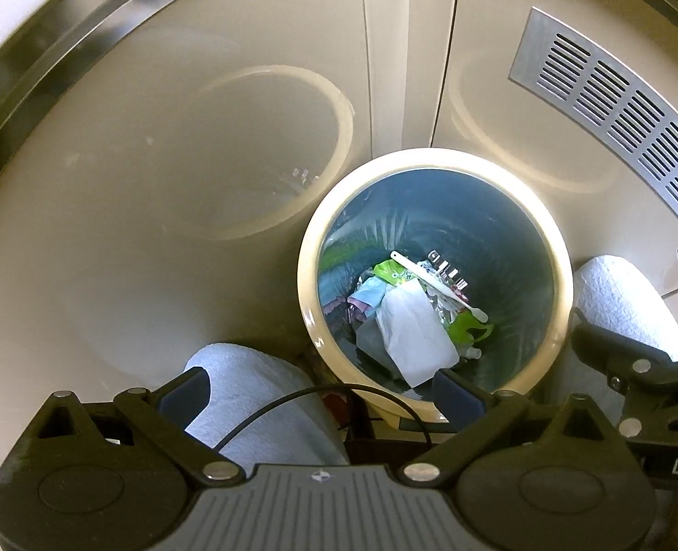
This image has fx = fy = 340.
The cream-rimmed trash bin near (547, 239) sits 0.325 meters from the camera.
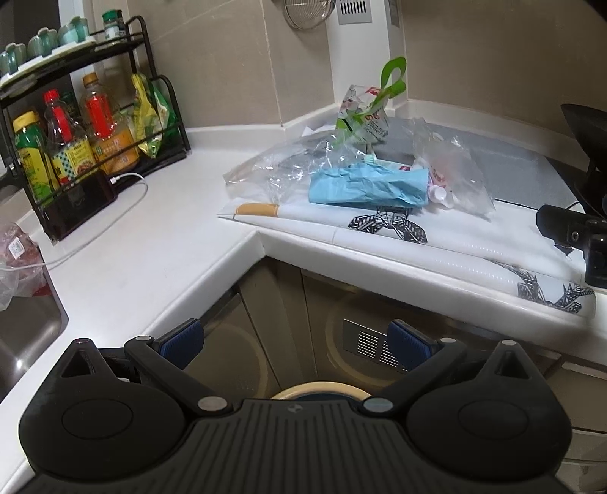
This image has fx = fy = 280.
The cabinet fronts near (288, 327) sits 0.409 meters from the camera.
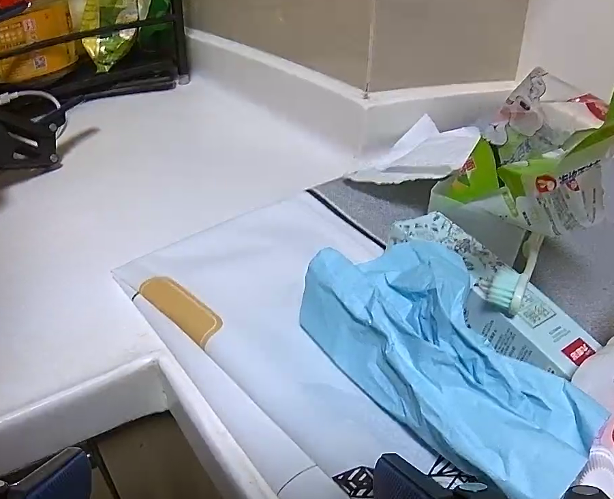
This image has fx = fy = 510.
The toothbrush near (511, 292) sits 0.232 meters from the camera.
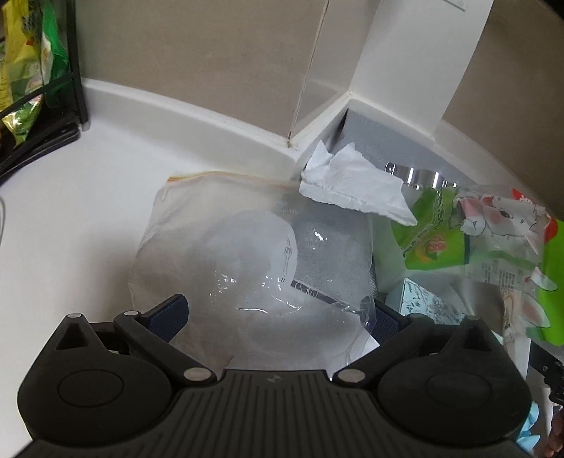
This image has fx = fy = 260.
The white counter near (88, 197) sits 0.202 meters from the camera.
